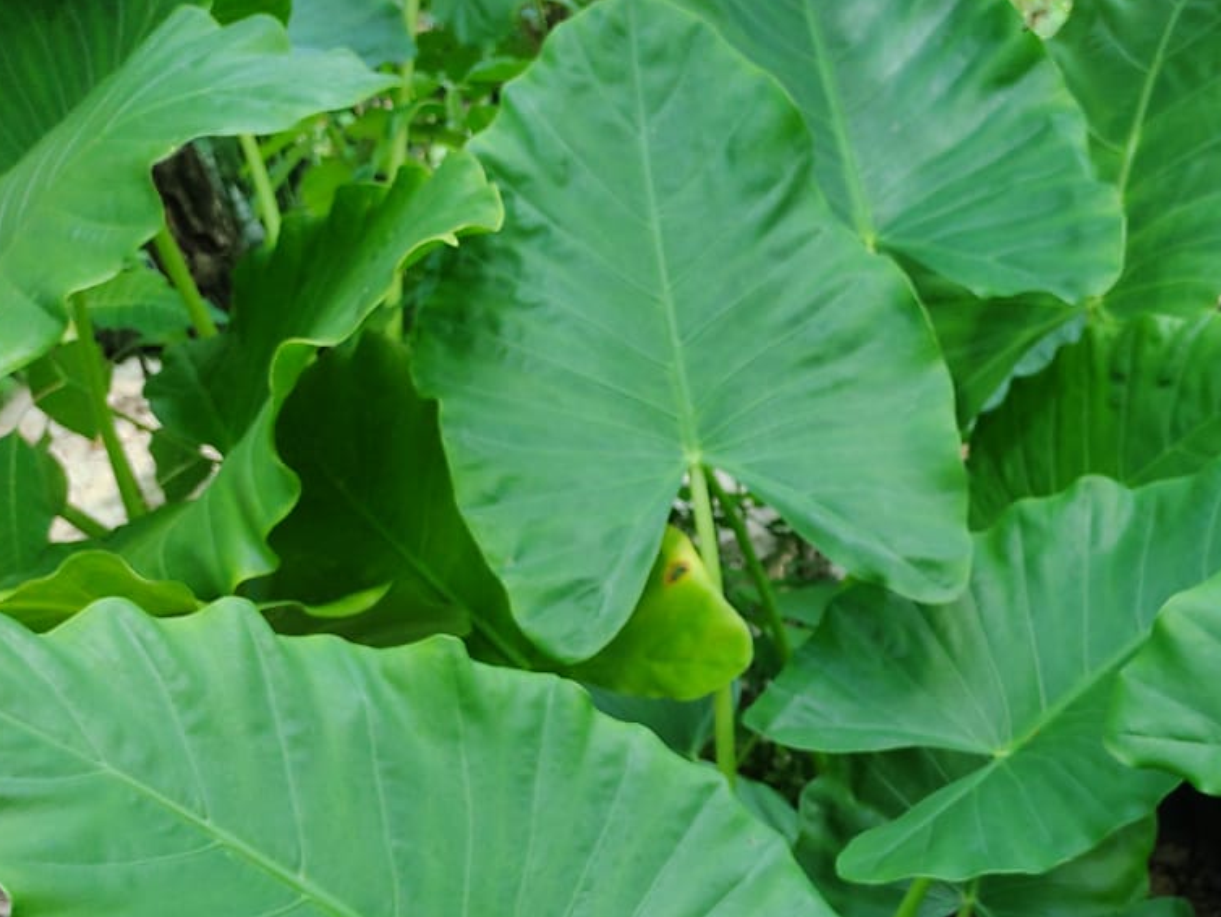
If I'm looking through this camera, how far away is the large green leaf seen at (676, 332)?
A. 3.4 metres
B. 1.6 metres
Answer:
B. 1.6 metres
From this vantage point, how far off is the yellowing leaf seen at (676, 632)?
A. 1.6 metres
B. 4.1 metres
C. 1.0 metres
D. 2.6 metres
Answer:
A. 1.6 metres
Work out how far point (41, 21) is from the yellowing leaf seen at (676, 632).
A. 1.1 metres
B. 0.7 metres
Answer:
B. 0.7 metres
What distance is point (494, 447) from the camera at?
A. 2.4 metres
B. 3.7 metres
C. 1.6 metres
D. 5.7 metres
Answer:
C. 1.6 metres
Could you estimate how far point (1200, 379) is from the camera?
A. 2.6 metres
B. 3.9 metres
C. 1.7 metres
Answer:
C. 1.7 metres
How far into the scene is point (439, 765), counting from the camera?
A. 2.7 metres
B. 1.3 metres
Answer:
B. 1.3 metres
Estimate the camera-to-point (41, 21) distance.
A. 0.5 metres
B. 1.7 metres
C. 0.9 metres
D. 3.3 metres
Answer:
B. 1.7 metres
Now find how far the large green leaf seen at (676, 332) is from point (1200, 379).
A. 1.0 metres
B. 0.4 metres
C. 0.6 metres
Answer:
B. 0.4 metres
